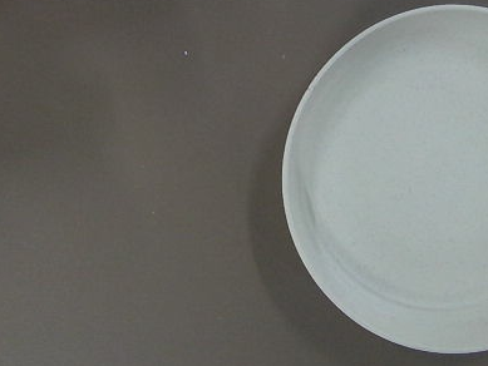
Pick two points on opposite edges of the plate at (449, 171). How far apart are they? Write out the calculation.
True size ~ 20.7 cm
Opposite edges: (449, 5), (449, 351)
Apparent size = 351 - 5 = 346 px
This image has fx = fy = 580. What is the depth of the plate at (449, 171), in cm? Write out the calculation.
Depth = focal length * true size / apparent size = 580 * 20.7 / 346 = 34.7 cm
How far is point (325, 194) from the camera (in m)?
0.36
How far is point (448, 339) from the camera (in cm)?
35.1
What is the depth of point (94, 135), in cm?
35.8
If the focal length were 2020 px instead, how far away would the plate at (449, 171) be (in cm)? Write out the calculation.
Depth = focal length * true size / apparent size = 2020 * 20.7 / 346 = 120.8 cm
